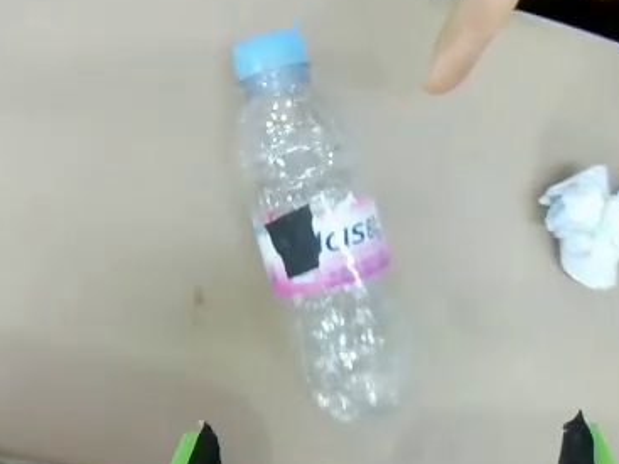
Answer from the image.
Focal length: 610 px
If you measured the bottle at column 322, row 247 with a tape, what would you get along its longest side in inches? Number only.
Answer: 7
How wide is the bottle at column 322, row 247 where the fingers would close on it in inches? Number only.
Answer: 2
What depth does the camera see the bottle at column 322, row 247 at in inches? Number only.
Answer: 10
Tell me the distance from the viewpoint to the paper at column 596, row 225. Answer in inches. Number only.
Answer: 11
